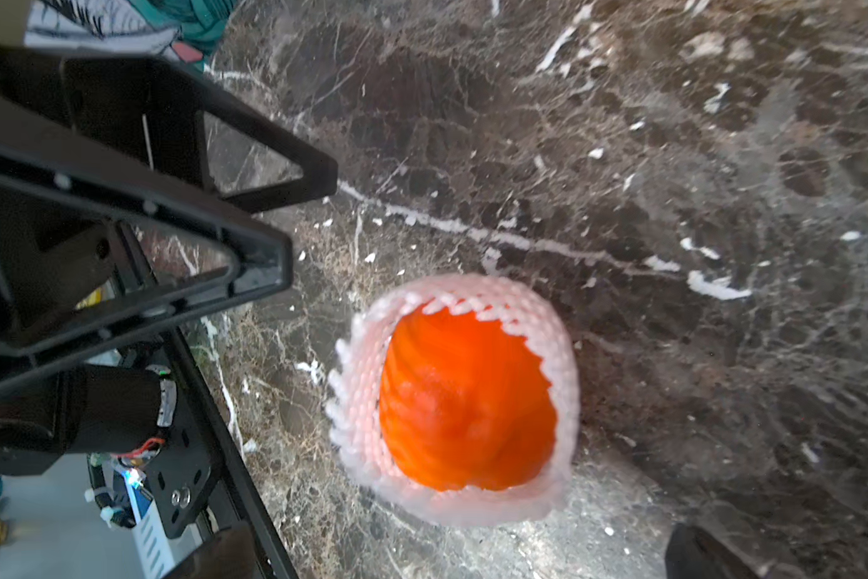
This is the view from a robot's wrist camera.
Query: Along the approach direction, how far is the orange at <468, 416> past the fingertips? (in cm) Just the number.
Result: 4.6
